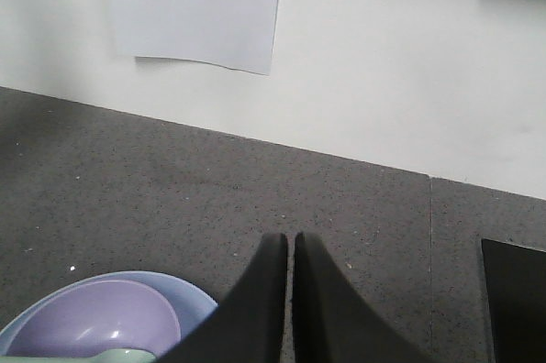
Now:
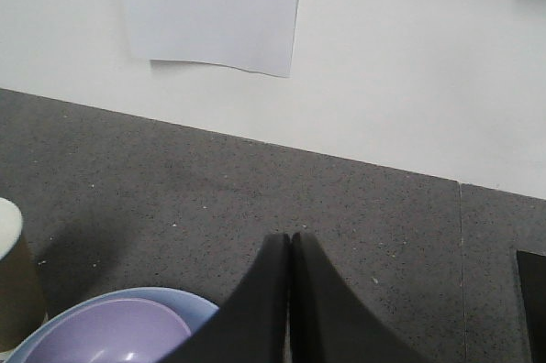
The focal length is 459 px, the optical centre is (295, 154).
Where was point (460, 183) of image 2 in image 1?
[430, 177]
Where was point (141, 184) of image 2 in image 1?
[126, 176]
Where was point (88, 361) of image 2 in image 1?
[75, 338]
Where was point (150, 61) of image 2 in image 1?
[135, 58]
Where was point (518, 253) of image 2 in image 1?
[483, 241]
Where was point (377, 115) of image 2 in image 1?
[353, 111]
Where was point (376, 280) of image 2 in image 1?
[350, 266]
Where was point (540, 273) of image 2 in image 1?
[502, 259]
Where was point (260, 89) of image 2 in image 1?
[242, 86]
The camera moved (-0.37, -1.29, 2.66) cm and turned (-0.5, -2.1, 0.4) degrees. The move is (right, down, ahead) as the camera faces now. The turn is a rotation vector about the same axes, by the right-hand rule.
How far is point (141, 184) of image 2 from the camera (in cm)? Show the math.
In image 1: (126, 176)
Lens distortion: small
With the camera's turn undone = (126, 176) rotated by (0.5, 2.1, -0.4) degrees = (145, 173)
Parallax in y = 173 − 184 = -11 px
Pixels from centre = 173 − 154 = 19 px
Depth = (focal length × move down − pixels from centre × move ahead) / parallax = (459 × (-1.29) − 19 × 2.66) / (-11) = (-592.11 − 50.54) / (-11) = -642.65 / (-11) = 58.4 cm
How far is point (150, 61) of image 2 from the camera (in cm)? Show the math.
In image 1: (135, 58)
Lens distortion: small
With the camera's turn undone = (135, 58) rotated by (0.5, 2.1, -0.4) degrees = (153, 56)
Parallax in y = 56 − 61 = -5 px, too small to triangulate
Depth ≈ 62.8 cm
